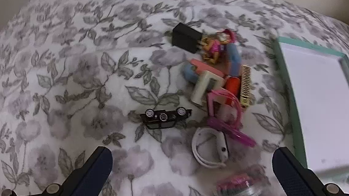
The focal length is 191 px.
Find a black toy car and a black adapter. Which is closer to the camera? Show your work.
Black toy car: pixel (165, 118), depth ≈ 25.3 cm
Black adapter: pixel (186, 37), depth ≈ 32.8 cm
Compare the depths: 25.3 < 32.8
Answer: black toy car
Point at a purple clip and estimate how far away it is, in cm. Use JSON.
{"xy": [232, 133], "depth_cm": 25.4}
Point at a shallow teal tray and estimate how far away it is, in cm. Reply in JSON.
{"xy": [291, 98], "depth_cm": 29.5}
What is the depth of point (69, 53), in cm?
33.6
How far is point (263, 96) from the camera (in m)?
0.316
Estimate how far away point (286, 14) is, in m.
0.468
